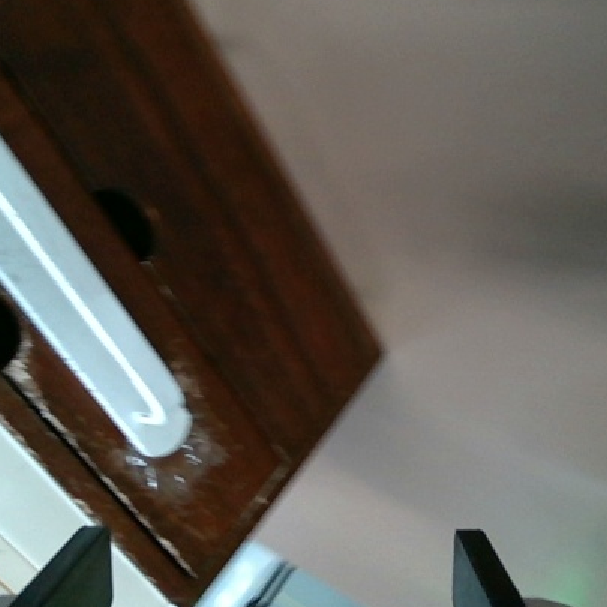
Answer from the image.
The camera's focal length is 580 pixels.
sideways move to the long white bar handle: 11.0 cm to the left
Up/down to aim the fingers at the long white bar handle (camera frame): Up
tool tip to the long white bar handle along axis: 9.0 cm
